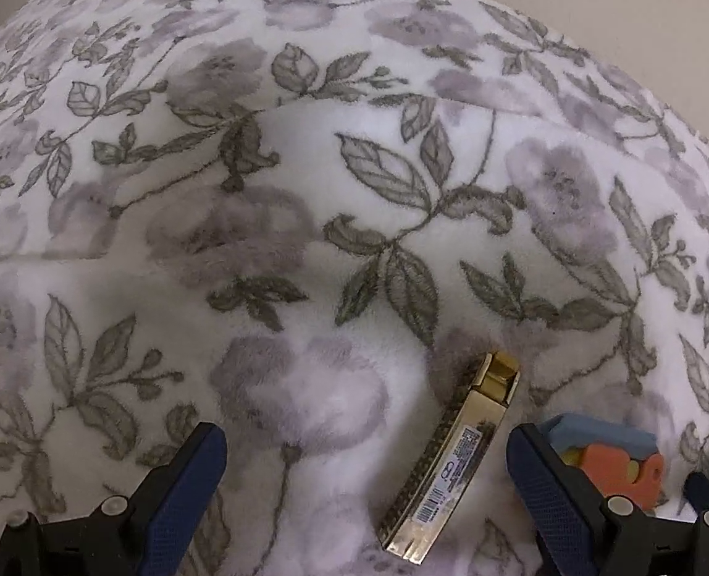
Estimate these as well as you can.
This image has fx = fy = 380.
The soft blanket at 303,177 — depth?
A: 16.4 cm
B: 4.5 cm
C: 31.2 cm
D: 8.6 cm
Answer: A
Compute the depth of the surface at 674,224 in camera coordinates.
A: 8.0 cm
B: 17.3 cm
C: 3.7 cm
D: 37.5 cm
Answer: B
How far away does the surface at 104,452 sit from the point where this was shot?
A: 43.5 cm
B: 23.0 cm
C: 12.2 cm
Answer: C
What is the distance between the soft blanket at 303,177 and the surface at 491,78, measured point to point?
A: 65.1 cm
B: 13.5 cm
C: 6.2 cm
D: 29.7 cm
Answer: B
